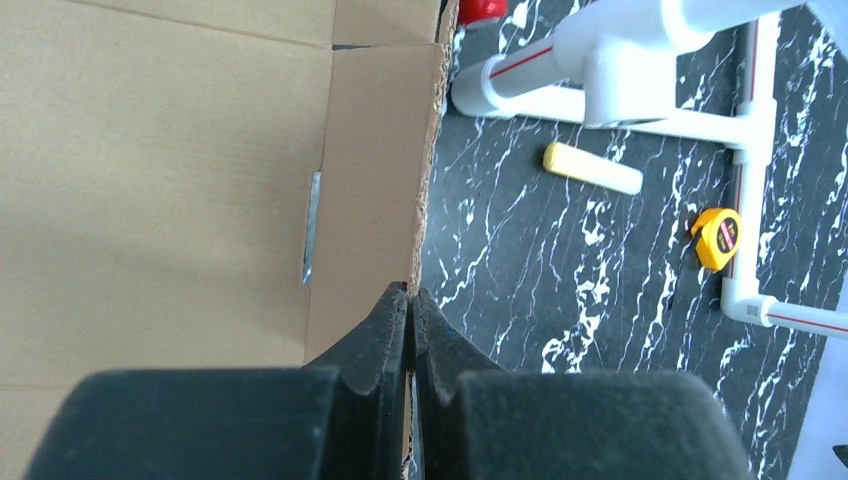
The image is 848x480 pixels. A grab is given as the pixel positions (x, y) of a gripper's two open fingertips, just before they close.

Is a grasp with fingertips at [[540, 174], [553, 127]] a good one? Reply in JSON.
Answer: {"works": false, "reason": "off_balance"}

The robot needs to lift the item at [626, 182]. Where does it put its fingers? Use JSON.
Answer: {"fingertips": [[585, 195], [594, 147]]}

